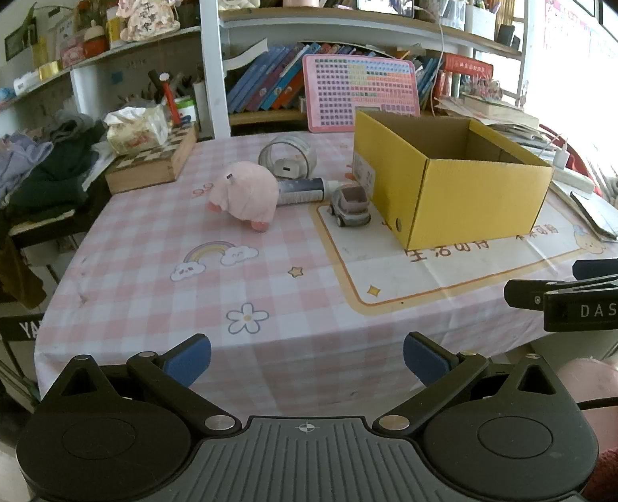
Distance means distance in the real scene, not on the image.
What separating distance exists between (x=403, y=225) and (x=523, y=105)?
864mm

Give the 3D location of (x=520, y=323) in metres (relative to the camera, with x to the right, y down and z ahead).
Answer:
(0.287, 0.095, 0.321)

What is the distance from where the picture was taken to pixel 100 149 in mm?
519

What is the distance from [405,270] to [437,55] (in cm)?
84.9

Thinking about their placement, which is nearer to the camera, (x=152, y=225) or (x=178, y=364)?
(x=178, y=364)

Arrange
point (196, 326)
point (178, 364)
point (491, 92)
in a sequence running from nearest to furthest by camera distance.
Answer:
point (178, 364) → point (196, 326) → point (491, 92)

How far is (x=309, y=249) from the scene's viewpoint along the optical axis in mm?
348

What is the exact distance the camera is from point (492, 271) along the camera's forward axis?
1.032 ft

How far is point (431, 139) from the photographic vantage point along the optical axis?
0.47 m

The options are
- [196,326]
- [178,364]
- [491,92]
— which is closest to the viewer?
[178,364]

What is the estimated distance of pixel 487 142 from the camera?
43.5 cm

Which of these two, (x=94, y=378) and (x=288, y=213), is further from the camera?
(x=288, y=213)

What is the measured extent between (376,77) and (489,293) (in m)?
0.65

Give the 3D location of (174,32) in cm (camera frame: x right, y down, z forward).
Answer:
(-33.1, -54.6, 53.2)

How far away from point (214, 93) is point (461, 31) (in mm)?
694

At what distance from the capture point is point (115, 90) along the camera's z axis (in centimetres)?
75.5

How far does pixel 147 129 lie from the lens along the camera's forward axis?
0.49 meters

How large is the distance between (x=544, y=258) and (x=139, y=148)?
747 mm

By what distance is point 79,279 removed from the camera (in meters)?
0.31

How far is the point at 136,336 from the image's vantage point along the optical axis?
0.25 m

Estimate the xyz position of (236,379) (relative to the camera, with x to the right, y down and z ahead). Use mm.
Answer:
(-71, 126, 266)

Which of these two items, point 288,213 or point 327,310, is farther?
point 288,213

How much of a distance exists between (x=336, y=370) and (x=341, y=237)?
0.523ft
